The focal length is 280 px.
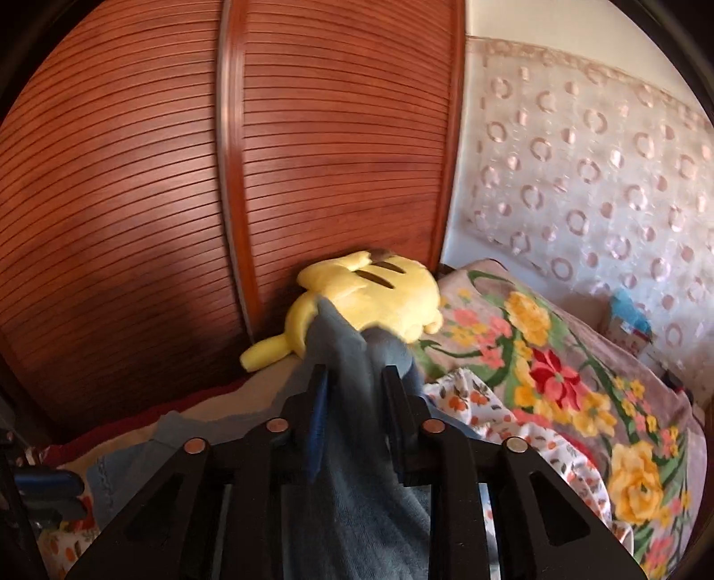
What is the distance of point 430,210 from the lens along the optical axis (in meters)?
0.887

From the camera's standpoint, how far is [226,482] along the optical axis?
2.48 inches

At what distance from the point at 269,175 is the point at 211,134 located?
0.154m

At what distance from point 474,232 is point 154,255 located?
179.4 cm

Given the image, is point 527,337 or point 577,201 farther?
point 577,201

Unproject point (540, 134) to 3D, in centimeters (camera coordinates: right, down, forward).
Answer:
(102.8, -94.9, 108.0)

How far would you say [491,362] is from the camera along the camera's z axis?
0.590 meters

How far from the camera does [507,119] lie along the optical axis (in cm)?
119.1

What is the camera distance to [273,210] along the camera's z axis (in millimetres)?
553

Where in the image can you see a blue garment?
[134, 451]

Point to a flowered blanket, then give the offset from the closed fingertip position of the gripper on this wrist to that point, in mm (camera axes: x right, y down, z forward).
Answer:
[558, 366], offset (561, 136, 483)

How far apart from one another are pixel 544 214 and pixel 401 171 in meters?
1.118

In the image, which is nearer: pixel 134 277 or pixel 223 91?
pixel 223 91

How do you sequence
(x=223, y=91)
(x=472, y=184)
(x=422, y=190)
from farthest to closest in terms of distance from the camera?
(x=472, y=184) → (x=422, y=190) → (x=223, y=91)

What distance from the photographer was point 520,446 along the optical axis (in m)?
0.065

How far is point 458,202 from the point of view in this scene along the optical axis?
68.30 inches

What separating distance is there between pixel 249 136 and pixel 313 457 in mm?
550

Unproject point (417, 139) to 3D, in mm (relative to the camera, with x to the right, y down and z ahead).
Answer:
(174, -477, 689)

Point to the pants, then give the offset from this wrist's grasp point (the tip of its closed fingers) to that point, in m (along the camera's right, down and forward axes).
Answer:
(357,469), offset (-0.001, 0.032, -0.028)

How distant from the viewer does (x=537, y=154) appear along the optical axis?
3.782ft
